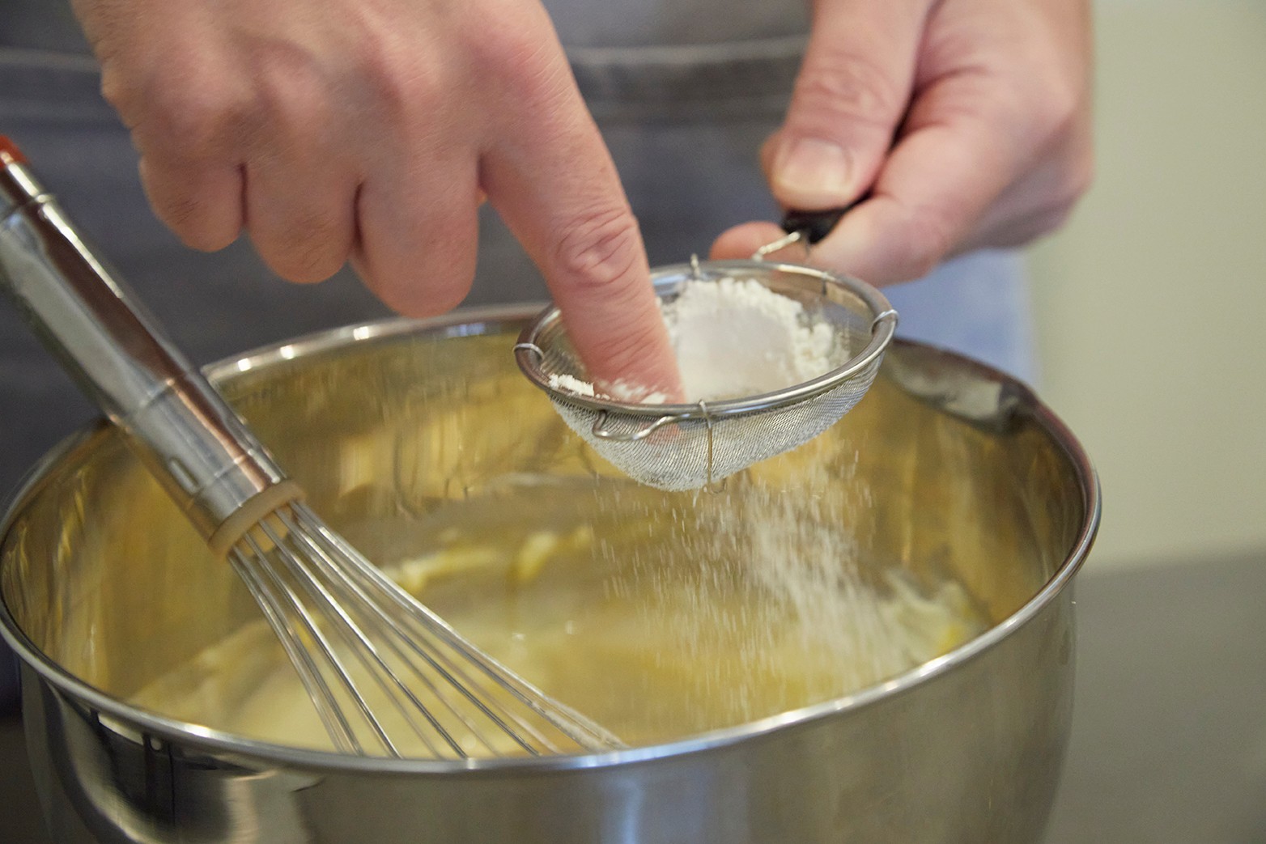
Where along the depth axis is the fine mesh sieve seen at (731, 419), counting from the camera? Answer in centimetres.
Approximately 30.9 centimetres.
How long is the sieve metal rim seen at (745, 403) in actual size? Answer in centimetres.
7.5 centimetres end to end.
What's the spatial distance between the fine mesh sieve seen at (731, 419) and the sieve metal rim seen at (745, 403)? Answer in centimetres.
Roughly 0.5 centimetres in a straight line.
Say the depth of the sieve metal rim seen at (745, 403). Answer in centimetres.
Maybe 30.6 centimetres.
